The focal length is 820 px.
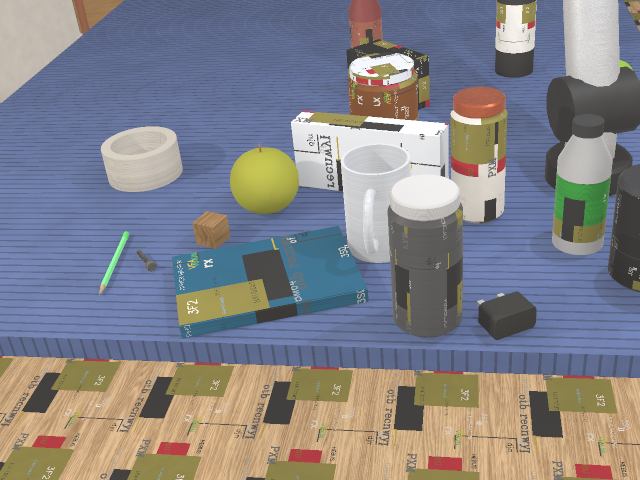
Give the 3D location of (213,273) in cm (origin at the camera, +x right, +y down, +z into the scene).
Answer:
(-11.3, 3.6, 87.4)

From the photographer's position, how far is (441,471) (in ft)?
5.929

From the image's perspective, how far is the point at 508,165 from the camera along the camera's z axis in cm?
105.3

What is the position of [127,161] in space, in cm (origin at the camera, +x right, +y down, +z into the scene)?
(-24.8, -10.1, 105.9)

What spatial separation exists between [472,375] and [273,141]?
3.607 feet

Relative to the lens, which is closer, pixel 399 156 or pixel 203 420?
pixel 399 156

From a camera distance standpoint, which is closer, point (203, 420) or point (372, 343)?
point (372, 343)

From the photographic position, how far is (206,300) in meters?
0.833

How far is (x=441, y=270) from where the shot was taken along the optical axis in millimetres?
730

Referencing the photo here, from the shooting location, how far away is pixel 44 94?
1425 mm

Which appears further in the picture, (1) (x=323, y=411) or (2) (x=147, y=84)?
(1) (x=323, y=411)

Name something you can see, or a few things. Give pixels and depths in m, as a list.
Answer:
- pencil (114,262): 0.928 m
- jar (479,152): 0.887 m

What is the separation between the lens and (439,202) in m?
0.702

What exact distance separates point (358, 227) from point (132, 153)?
417mm

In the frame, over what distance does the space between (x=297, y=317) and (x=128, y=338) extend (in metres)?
0.169

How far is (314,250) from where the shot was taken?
89.5 centimetres

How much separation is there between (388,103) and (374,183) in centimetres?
21.2

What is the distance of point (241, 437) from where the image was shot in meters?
1.949
